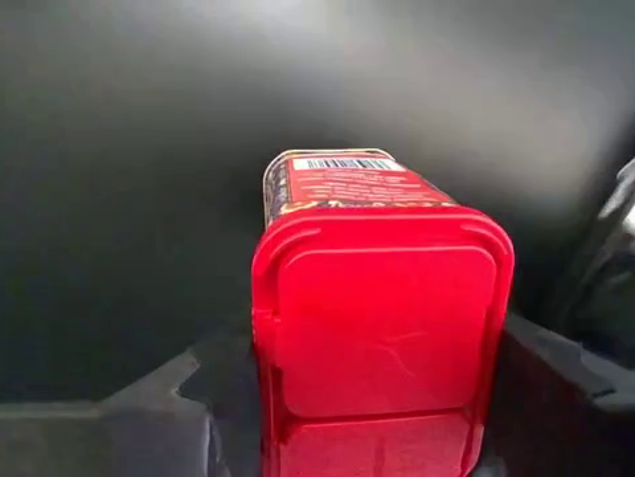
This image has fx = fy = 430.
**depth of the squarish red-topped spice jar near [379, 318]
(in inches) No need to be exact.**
Estimated at 3 inches.

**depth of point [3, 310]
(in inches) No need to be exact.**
Estimated at 8 inches.

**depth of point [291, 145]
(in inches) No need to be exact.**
Estimated at 7 inches.

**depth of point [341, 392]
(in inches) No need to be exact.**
Estimated at 3 inches.

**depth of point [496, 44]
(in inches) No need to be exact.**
Estimated at 7 inches.

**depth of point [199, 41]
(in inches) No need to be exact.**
Estimated at 7 inches.

